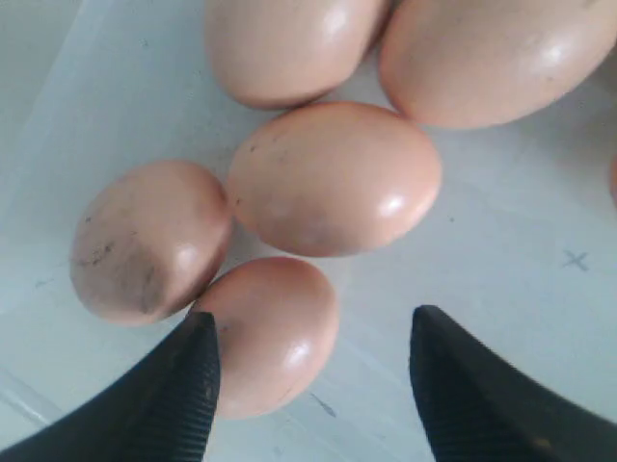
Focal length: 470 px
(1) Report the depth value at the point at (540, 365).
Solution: about 16.9 centimeters
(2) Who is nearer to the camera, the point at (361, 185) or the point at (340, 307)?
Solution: the point at (361, 185)
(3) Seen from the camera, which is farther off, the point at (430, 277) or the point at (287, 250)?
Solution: the point at (430, 277)
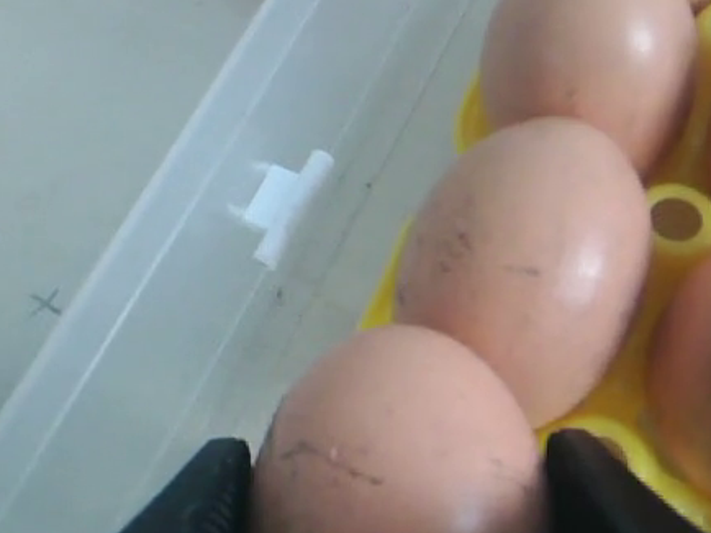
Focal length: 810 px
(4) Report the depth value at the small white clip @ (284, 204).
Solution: about 22.0 centimeters
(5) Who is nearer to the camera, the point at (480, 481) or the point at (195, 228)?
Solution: the point at (480, 481)
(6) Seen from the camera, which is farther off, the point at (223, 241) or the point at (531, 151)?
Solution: the point at (223, 241)
